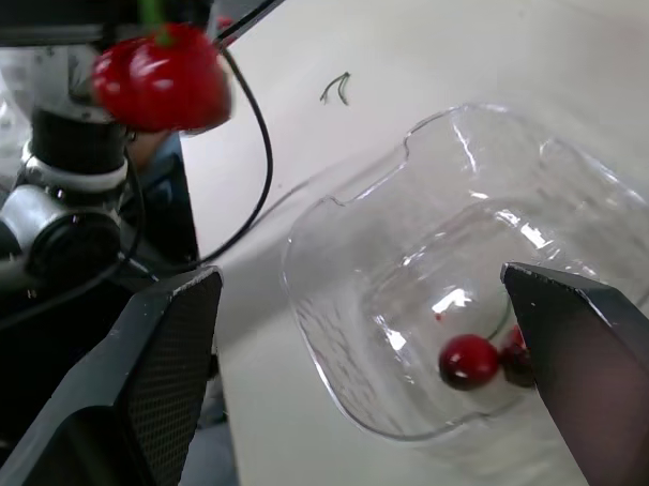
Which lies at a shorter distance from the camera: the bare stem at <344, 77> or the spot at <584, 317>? the spot at <584, 317>
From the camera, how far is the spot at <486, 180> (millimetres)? about 280 mm
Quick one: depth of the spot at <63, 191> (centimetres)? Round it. about 30 cm
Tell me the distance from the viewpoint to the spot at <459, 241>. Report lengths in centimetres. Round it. about 27 cm
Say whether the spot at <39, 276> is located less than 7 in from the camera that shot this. no
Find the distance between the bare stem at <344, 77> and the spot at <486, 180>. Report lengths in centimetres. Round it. about 22 cm
